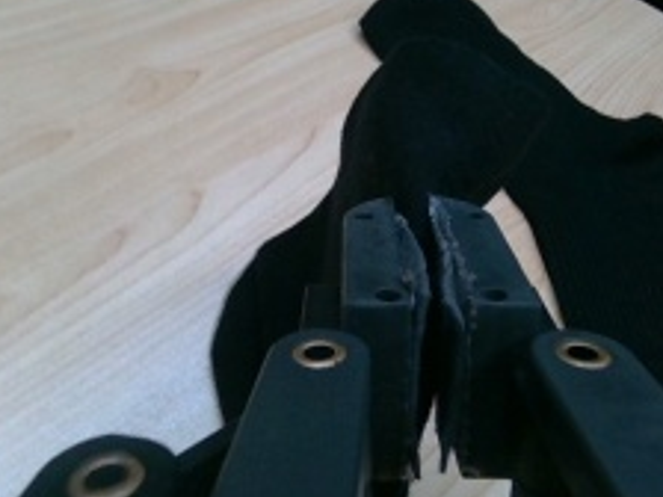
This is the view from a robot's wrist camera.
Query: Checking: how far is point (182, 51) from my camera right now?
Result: The estimated depth of point (182, 51) from the camera is 30.7 centimeters.
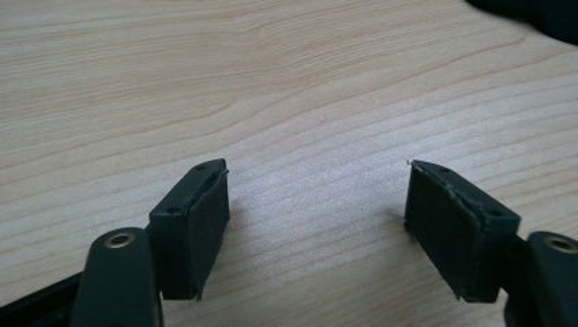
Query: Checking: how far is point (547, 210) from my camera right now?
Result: The estimated depth of point (547, 210) from the camera is 10.6 centimeters.
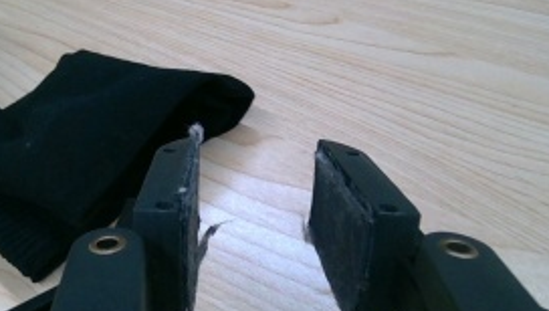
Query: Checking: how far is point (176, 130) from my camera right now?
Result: The estimated depth of point (176, 130) from the camera is 18.4 centimeters.
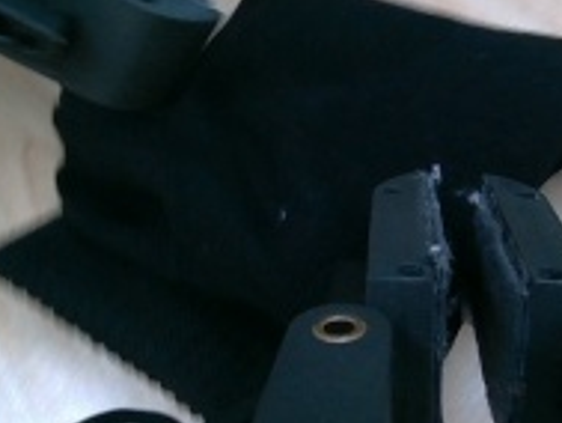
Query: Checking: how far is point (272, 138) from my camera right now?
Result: The estimated depth of point (272, 138) from the camera is 15.3 centimeters.
